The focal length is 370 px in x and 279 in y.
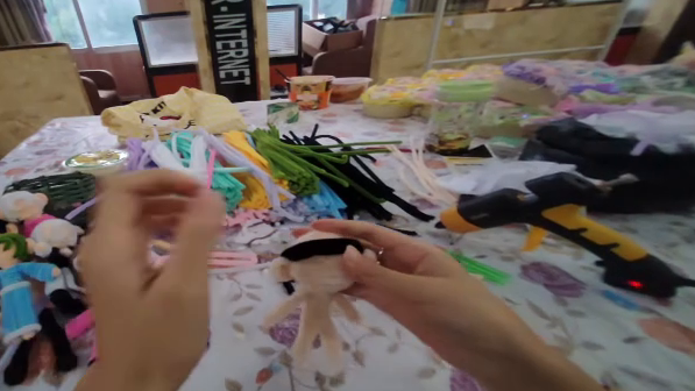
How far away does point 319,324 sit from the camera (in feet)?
0.884

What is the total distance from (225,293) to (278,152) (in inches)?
11.60

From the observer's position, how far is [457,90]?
0.695 meters

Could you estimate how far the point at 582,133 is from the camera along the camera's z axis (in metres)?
0.558

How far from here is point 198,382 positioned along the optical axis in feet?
0.861

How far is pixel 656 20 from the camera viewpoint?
355.1cm

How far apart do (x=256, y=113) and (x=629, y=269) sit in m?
0.892

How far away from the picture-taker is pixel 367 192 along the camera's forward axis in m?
0.520

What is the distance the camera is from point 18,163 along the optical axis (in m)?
0.634

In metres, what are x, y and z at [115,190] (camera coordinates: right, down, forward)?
(-0.091, -0.002, 0.129)

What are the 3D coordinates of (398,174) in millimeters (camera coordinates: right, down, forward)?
(74, -48, 658)

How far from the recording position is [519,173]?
1.777 ft

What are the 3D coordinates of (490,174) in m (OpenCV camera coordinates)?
(0.180, -0.041, 0.587)

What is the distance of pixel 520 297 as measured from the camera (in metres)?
0.403
